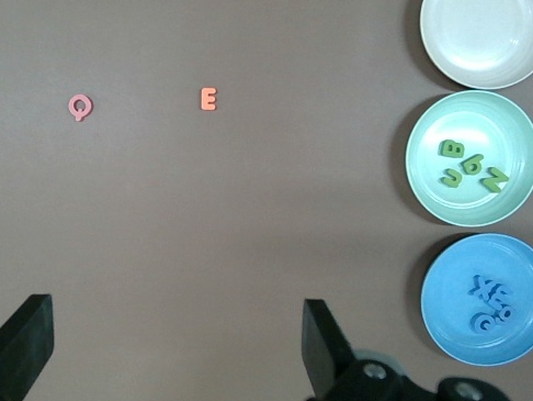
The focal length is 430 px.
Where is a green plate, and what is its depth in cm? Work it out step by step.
Position in the image: (473, 147)
Edge pixels: (473, 90), (473, 225)
Span in pixels = 225 − 90 = 135 px
Actual span ≈ 19.8 cm
Distance from the camera = focal length × actual span / span in pixels = 430 × 19.8 / 135 = 63.1 cm
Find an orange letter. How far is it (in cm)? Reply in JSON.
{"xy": [207, 92], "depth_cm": 62.5}
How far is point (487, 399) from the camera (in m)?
0.092
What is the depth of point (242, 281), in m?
0.639
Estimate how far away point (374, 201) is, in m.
0.638
